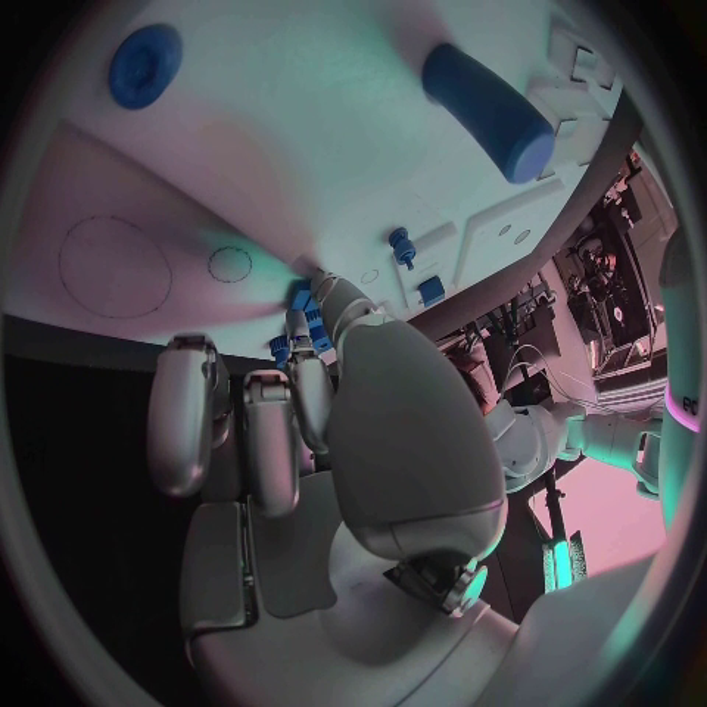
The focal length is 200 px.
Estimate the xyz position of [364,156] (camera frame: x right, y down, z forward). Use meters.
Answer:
(0.006, -0.057, 0.058)

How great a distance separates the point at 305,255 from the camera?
108 millimetres

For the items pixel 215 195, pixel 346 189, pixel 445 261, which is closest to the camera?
pixel 215 195

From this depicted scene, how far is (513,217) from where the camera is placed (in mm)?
118

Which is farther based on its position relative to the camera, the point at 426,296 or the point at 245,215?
the point at 426,296

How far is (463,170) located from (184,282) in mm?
162

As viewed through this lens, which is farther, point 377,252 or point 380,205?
point 377,252

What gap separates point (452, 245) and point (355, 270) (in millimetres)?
81

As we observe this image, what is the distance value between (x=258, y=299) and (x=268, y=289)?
11 millimetres

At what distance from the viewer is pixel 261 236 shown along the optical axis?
71 mm

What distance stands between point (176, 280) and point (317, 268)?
0.277 ft

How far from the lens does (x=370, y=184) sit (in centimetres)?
7.1

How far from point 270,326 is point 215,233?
0.302ft

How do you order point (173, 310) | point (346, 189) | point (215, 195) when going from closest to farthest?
point (215, 195) → point (346, 189) → point (173, 310)

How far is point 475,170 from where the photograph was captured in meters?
0.084

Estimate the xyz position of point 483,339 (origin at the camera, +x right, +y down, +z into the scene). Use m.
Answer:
(0.913, -0.077, 1.157)

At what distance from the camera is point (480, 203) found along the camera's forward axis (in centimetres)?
11.1

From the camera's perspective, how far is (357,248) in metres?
0.119

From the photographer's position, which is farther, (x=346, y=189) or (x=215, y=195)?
(x=346, y=189)

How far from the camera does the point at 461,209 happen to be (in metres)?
0.112

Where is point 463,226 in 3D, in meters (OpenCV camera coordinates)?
(0.090, -0.080, 0.128)

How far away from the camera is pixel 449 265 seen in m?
0.171

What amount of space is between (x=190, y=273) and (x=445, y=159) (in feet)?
0.457
